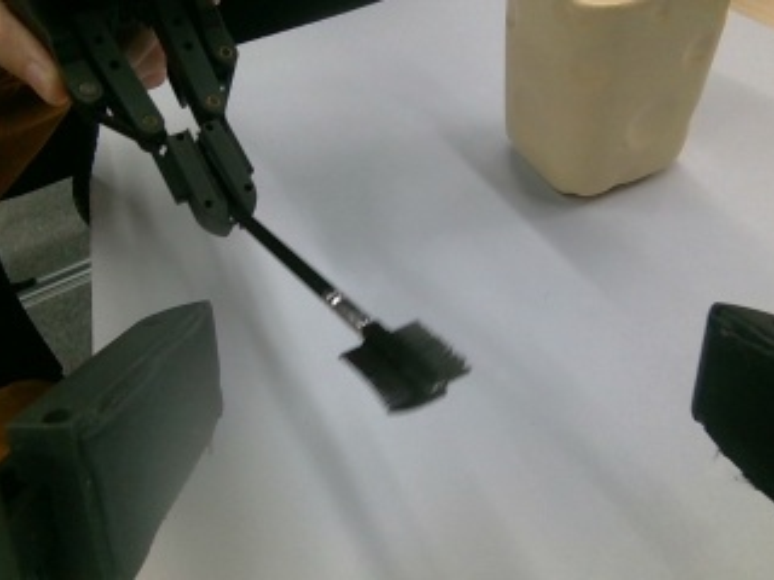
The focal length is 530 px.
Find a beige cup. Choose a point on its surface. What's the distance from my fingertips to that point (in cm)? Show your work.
Where the fingertips would meet: at (449, 319), depth ≈ 11.2 cm
Beige cup: at (605, 56), depth ≈ 22.6 cm
Forward = object depth - fingertip depth = 22.6 - 11.2 = 11.4 cm
Right of the fingertips ≈ 7.7 cm
Down from the fingertips ≈ -10.7 cm
Straight-line distance = sqrt(forward^2 + right^2 + down^2) = sqrt(11.4^2 + 7.7^2 + (-10.7)^2) = 17.4 cm
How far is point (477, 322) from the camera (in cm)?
25.2
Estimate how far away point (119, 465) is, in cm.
6.2
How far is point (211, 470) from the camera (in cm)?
22.2
